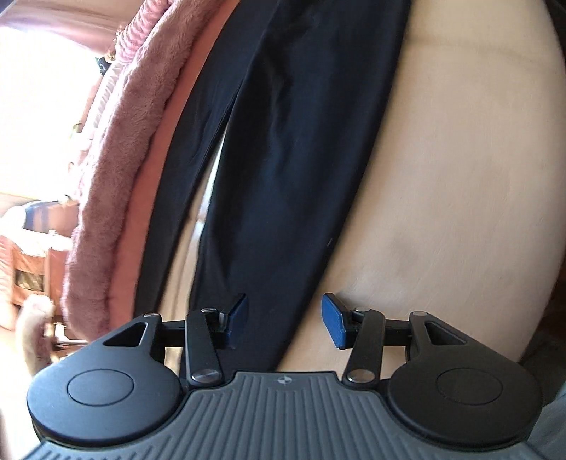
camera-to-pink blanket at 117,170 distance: 40 cm
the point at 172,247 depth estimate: 30 cm
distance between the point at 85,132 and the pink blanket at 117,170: 189 cm
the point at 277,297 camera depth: 18 cm
